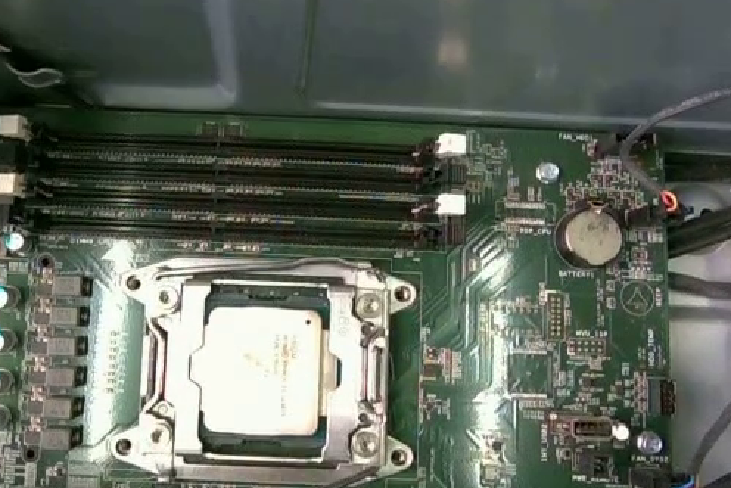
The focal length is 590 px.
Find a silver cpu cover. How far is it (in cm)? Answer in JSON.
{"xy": [260, 372], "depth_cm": 19.4}
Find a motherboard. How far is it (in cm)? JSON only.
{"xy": [106, 329], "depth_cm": 20.3}
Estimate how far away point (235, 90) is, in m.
0.197
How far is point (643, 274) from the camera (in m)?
0.207
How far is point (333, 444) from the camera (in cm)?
19.2
